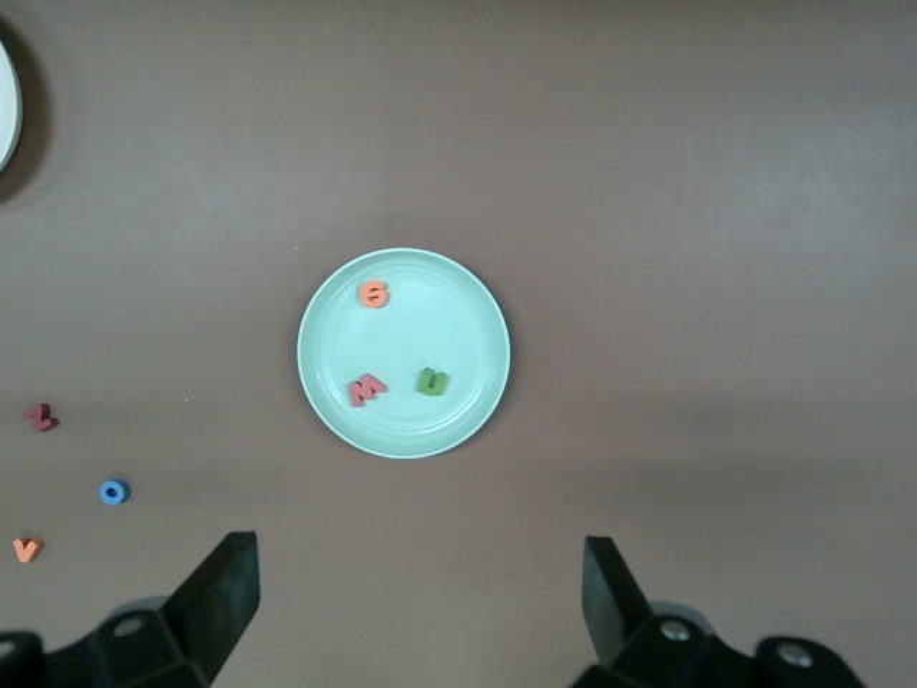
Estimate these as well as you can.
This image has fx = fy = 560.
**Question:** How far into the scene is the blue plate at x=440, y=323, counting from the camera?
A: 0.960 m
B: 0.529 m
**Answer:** B

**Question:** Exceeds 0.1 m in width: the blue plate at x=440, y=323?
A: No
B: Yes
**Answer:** B

